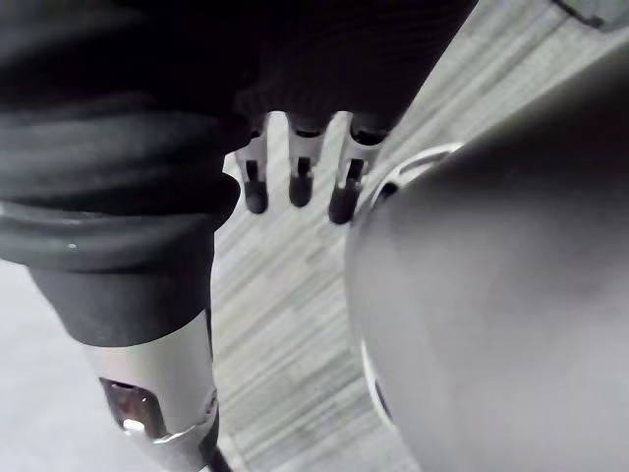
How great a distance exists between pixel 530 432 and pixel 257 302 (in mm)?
634

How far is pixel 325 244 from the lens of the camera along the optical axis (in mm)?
634

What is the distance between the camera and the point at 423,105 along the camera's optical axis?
1.823 feet

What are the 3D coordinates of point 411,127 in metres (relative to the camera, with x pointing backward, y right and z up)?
(-0.566, 0.202, 0.232)

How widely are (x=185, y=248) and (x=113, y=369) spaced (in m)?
0.036

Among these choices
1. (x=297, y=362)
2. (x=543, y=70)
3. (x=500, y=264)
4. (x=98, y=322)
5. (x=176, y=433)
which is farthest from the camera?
(x=297, y=362)

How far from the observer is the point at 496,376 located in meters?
0.115

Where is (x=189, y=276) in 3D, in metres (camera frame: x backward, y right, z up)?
(-0.066, -0.026, -0.006)

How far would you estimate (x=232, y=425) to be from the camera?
72.8 cm

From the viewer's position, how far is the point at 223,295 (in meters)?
0.742

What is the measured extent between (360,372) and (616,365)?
1.847 ft

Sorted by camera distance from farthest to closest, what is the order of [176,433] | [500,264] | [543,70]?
1. [543,70]
2. [500,264]
3. [176,433]

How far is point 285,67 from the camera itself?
0.068 metres

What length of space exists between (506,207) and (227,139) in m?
0.127

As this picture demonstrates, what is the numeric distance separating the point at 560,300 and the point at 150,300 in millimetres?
131

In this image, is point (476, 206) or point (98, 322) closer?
point (98, 322)

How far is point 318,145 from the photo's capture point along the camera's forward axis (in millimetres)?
152

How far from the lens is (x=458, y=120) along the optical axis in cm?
53.3

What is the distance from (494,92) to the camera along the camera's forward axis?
0.510 metres

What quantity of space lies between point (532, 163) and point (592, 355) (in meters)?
0.084

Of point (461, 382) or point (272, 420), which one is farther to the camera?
point (272, 420)

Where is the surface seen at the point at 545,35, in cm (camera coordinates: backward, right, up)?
(-47.7, 39.8, 35.3)

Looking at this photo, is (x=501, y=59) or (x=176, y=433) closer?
(x=176, y=433)
